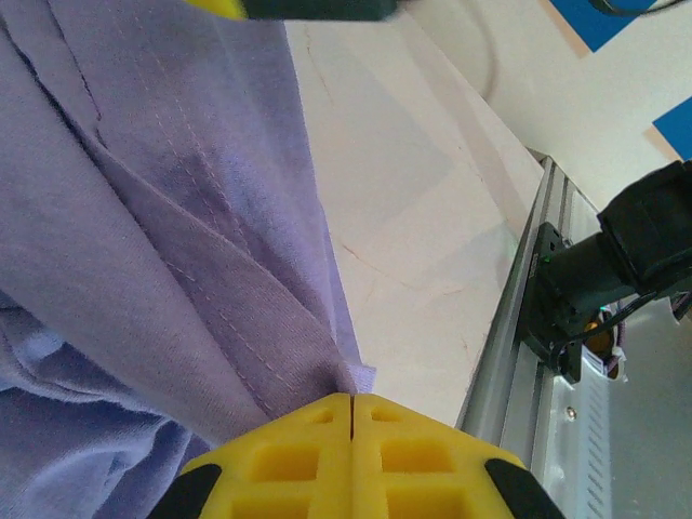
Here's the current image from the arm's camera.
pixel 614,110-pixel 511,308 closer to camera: pixel 511,308
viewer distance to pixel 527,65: 599 millimetres
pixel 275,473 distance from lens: 73 millimetres
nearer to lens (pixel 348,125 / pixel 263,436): pixel 263,436
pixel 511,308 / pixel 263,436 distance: 321 millimetres
